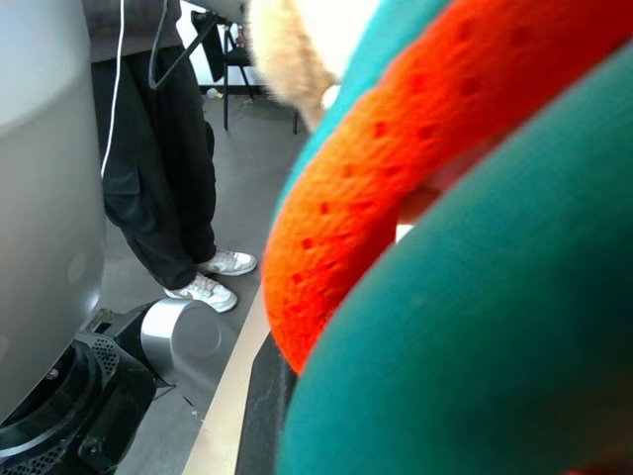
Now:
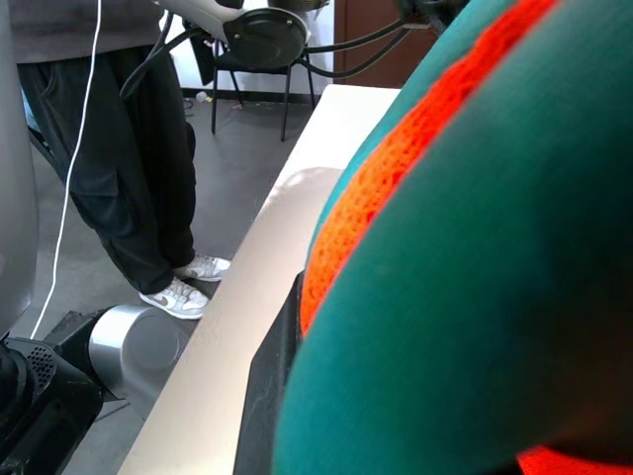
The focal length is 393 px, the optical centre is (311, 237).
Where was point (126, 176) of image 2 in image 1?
[147, 175]
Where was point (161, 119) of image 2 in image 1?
[179, 117]
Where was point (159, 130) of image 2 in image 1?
[177, 128]
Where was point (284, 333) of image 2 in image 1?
on the gripper
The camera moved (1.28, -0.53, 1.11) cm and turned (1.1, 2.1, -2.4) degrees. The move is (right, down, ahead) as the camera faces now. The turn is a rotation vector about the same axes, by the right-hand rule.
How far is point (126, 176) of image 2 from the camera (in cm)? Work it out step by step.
Match in image 1: (147, 175)
Lens distortion: small
Without the rotation = (147, 175) rotated by (-1.1, -2.1, 2.4) degrees = (133, 175)
Shift in x = 133 - 126 = 7 px, too small to triangulate
Depth by eye ≈ 84.5 cm
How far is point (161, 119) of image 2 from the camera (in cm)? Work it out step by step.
Match in image 1: (179, 117)
Lens distortion: small
Without the rotation = (179, 117) rotated by (-1.1, -2.1, 2.4) degrees = (169, 118)
Shift in x = 169 - 161 = 8 px, too small to triangulate
Depth by eye ≈ 87.9 cm
